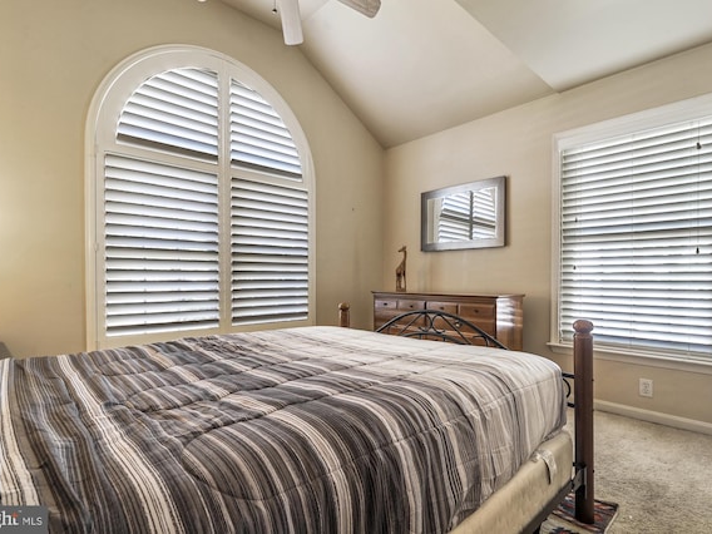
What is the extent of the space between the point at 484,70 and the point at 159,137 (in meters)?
2.64

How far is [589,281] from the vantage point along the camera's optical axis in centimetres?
308

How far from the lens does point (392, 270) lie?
177 inches

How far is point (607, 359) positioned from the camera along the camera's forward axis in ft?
9.81

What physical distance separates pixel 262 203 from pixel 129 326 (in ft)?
4.73

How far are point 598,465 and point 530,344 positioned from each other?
51.1 inches

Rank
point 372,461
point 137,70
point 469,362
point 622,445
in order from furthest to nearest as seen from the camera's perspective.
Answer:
1. point 137,70
2. point 622,445
3. point 469,362
4. point 372,461

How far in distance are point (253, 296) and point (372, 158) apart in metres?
2.12

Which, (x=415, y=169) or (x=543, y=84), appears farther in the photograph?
(x=415, y=169)

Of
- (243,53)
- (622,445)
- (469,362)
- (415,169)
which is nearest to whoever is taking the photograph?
(469,362)

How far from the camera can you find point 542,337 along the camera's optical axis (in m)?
3.31

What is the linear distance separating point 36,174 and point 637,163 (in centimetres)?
410

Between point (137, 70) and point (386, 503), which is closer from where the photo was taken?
point (386, 503)

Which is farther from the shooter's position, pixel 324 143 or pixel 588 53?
pixel 324 143

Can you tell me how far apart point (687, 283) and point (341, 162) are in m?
3.10

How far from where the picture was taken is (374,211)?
178 inches

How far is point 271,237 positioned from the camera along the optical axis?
3.61m

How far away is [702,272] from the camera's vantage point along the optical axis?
2576 mm

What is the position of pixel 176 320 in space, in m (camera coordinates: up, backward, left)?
(-0.41, -3.06, 1.37)

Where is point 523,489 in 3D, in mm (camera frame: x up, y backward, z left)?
(-686, -1218, -517)

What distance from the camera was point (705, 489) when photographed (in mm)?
1906

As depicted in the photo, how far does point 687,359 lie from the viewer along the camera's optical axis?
262cm

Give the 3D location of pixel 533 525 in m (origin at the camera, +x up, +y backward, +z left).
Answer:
(-0.83, -1.26, -0.57)
